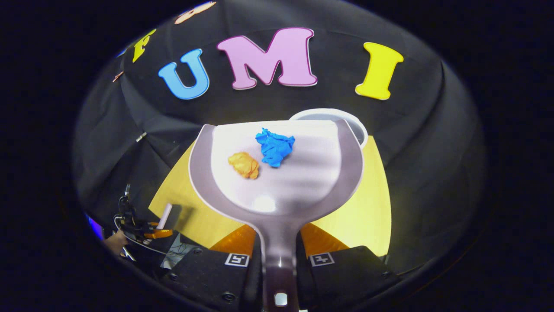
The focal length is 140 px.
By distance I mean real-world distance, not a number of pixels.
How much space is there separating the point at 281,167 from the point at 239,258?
0.416 feet

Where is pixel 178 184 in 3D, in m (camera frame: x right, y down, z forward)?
(-0.295, 0.085, 0.325)

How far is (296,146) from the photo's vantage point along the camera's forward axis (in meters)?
0.18

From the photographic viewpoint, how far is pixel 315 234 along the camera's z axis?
3.87 inches

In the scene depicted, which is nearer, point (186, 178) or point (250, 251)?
point (250, 251)

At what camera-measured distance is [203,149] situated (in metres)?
0.17

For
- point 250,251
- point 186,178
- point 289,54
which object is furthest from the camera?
point 186,178

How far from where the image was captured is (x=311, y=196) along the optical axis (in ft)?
0.49

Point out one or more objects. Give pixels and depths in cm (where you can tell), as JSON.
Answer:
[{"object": "yellow desktop", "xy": [368, 212], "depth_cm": 21.3}, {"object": "blue paper wad", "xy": [275, 147], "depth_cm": 16.9}, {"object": "broom", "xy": [164, 216]}, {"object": "orange wad", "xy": [244, 164], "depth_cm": 16.7}, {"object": "pale dustpan", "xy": [303, 182], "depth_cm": 15.9}, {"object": "white ribbed bin", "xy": [357, 128]}]

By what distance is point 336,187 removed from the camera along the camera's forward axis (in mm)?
145

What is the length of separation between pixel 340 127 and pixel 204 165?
0.19 m

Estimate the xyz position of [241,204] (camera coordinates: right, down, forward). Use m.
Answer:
(-0.043, 0.061, 0.153)

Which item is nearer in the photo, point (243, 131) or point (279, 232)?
point (279, 232)

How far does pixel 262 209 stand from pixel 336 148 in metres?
0.13

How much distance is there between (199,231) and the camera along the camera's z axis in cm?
22.9

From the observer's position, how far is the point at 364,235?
0.18 m

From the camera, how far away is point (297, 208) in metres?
0.14

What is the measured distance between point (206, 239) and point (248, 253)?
0.746ft
